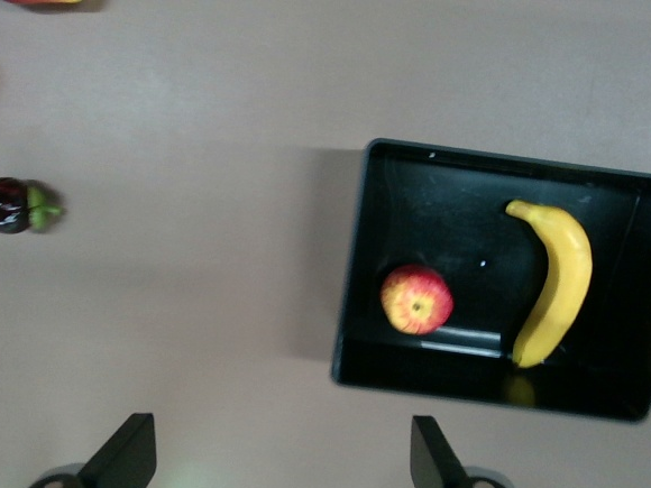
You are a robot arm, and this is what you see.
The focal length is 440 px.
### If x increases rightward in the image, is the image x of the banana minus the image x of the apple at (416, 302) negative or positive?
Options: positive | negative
positive

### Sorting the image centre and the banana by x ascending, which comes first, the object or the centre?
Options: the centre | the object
the centre

